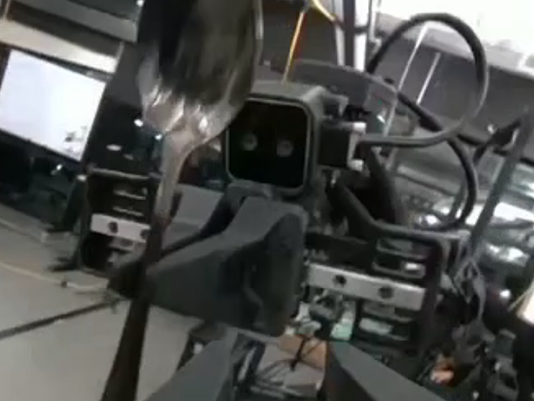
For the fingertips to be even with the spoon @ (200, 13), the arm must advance 77 mm.
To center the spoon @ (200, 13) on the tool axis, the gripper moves 19 mm to the left and 74 mm up.
